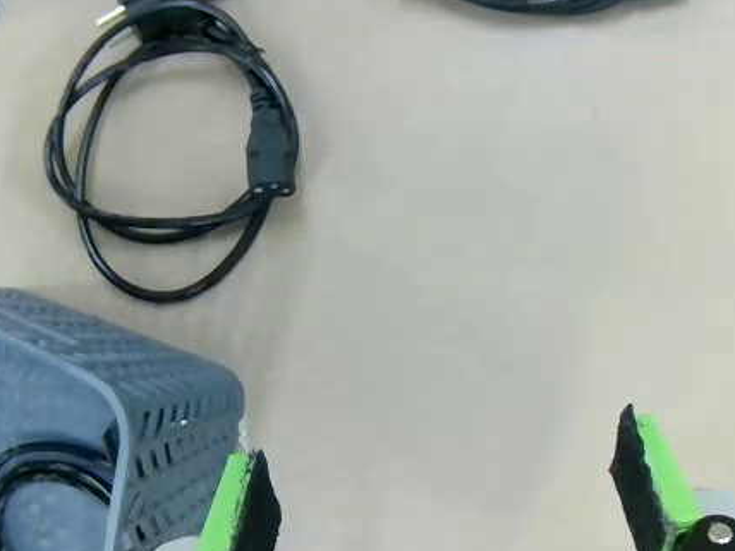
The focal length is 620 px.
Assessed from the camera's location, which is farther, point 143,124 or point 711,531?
point 143,124

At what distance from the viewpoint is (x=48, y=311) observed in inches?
13.07

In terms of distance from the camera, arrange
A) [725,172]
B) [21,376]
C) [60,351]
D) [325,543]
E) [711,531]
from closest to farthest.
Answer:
[711,531], [60,351], [725,172], [325,543], [21,376]

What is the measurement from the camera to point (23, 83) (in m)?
0.386

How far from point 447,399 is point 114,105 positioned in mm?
271

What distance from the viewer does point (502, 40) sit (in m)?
0.312

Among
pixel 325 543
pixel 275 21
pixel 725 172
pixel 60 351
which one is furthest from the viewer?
pixel 275 21

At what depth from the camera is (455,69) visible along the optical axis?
1.040 ft

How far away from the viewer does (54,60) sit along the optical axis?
14.96 inches

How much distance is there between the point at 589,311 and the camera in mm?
297

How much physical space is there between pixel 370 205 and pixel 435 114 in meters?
0.059

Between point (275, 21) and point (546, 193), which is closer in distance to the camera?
point (546, 193)

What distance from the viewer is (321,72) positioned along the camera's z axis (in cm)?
33.4

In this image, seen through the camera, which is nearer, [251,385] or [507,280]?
[507,280]

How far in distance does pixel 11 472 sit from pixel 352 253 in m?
0.280

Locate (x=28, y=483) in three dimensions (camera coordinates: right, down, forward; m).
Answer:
(-0.232, 0.140, 0.365)

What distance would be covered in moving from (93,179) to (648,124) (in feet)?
1.070

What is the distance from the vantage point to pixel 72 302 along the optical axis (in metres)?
0.365

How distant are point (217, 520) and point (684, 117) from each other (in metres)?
0.293

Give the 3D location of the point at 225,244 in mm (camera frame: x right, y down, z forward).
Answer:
(-79, -18, 342)

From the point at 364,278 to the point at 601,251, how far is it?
122mm

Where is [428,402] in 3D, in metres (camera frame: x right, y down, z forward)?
(0.031, 0.065, 0.312)

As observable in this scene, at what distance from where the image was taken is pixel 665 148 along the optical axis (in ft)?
0.954
